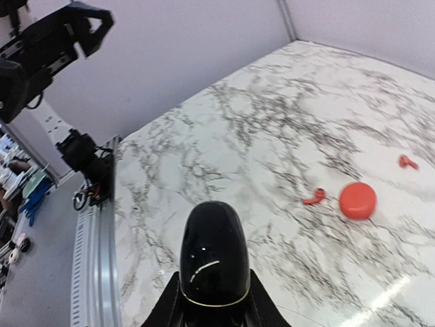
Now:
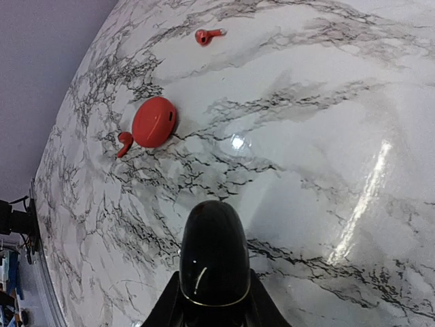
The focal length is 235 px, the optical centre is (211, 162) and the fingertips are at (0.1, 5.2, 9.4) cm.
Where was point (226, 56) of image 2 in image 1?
[416, 186]
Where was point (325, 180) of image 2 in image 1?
out of view
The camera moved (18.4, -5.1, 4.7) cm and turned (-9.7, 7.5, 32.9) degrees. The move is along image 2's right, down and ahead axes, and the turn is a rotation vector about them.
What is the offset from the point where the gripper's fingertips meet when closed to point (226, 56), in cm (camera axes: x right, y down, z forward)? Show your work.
In image 1: (416, 186)
Lens distortion: too large to triangulate
Depth ≈ 19.1 cm
Right of the camera ≈ 1.3 cm
Down from the camera ≈ -9.2 cm
From the fingertips = (right, down, depth) − fingertips = (1.3, -9.2, 19.1) − (0.1, 5.2, 9.4) = (1.2, -14.4, 9.7) cm
Would closing now pinch that exact spot? no
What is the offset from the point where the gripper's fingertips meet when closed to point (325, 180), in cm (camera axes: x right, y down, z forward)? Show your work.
In image 1: out of view, so can't triangulate
Depth ≈ 11.6 cm
Right of the camera ≈ 6.1 cm
Down from the camera ≈ 1.0 cm
From the fingertips = (right, down, depth) − fingertips = (6.1, 1.0, 11.6) − (0.1, 5.2, 9.4) = (6.0, -4.2, 2.2) cm
Would closing now pinch that exact spot? no
